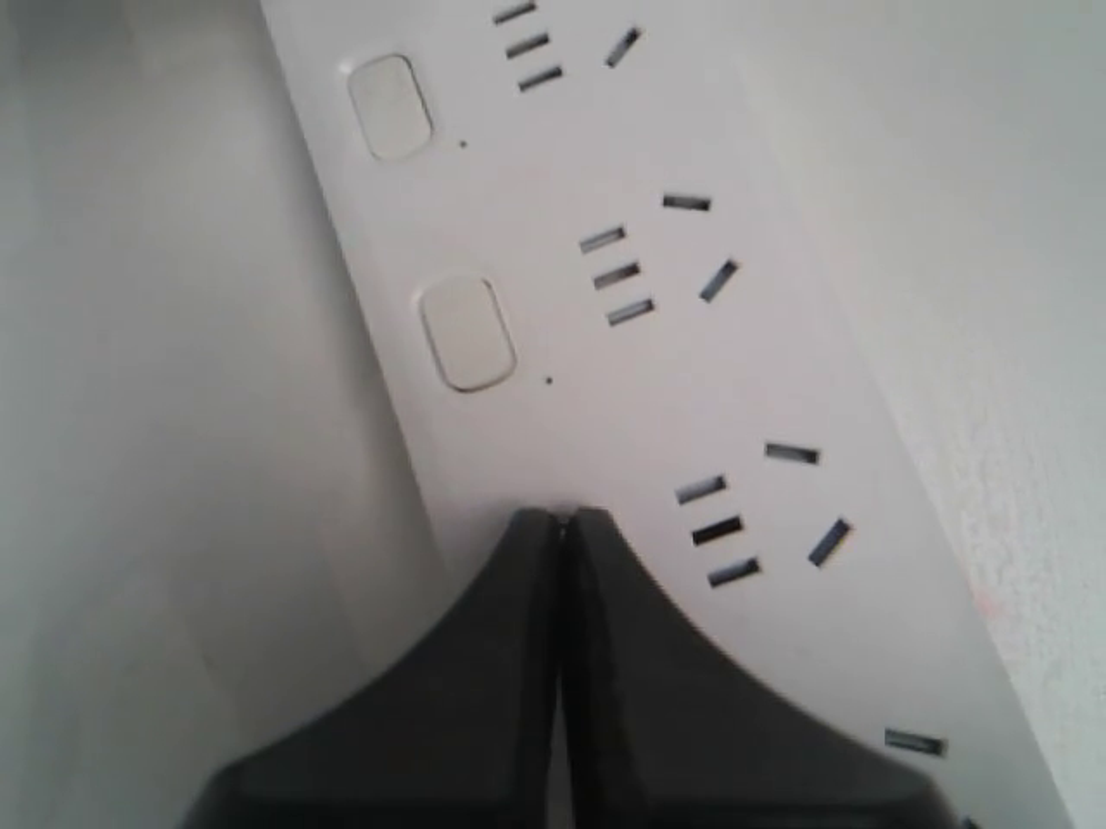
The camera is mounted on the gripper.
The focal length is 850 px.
Tell me the actual length of the switch seen at column 469, row 332. Use m.
~0.019m
Find the true width of the switch seen at column 469, row 332. Use m.
~0.013m
